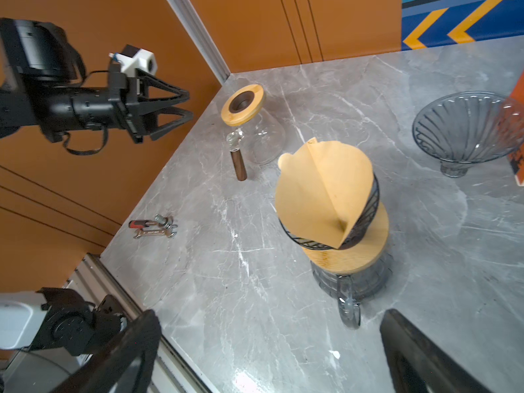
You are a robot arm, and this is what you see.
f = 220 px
How much further along its pointing direction must the tool tip go to reach the level of the wooden disc near <350, 260>?
11.0 cm
does the gripper's pointing line pass within 4.6 cm of the wooden disc near <350, 260>
Return a boolean.
false
Suppose you drive the end effector forward by 10 cm. Would you still come up short of the tan paper coffee filter near <325, 180>? Return a boolean.
true
